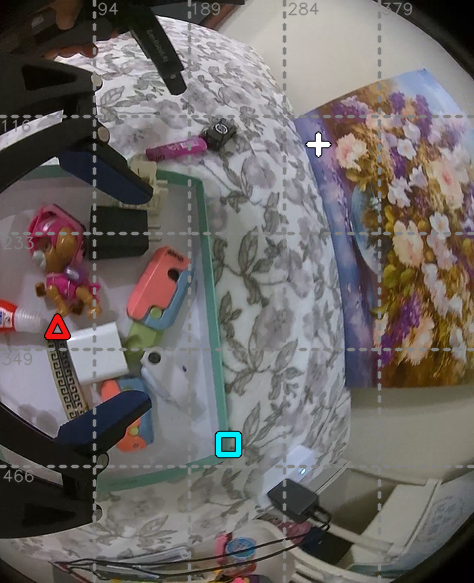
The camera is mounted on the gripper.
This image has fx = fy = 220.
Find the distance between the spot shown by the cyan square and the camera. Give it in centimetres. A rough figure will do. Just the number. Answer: 19
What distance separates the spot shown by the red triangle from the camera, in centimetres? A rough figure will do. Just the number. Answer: 15
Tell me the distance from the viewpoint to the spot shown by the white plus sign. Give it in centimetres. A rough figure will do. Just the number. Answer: 35
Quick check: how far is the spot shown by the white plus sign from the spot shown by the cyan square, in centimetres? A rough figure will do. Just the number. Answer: 53
